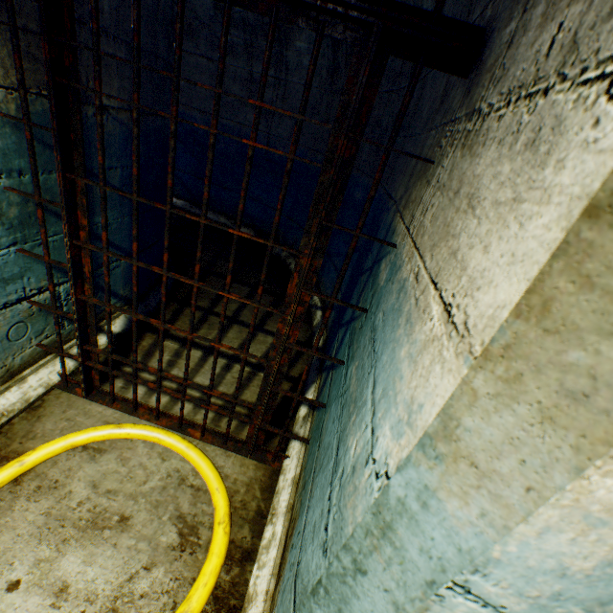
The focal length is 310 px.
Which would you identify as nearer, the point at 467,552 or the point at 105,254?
the point at 467,552

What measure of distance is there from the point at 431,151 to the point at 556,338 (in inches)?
40.6

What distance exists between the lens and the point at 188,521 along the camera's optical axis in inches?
60.5

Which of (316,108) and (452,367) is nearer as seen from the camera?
(452,367)

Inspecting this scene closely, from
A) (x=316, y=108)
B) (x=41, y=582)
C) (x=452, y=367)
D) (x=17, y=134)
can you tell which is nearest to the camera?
(x=452, y=367)

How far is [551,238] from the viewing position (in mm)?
347

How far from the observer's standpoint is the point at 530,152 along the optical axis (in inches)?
17.0

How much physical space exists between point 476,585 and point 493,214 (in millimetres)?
564

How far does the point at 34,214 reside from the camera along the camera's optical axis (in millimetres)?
1534

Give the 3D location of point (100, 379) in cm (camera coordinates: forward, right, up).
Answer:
(191, -128, -46)

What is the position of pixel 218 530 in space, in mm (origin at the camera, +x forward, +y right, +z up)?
(1487, -425, -1085)

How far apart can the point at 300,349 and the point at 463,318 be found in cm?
105

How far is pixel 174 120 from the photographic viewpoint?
1.11m

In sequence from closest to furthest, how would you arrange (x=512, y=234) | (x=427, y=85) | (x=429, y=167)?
(x=512, y=234) → (x=429, y=167) → (x=427, y=85)

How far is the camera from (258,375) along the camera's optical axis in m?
2.52

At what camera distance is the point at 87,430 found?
1714mm

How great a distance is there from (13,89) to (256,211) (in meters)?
3.83

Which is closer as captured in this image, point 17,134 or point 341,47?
point 17,134

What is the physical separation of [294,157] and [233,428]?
5.61ft

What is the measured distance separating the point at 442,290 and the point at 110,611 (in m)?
1.73

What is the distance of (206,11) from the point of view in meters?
4.04

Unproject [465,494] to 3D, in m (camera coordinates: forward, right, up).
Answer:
(0.41, 0.21, -0.25)

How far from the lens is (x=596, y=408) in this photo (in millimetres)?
299
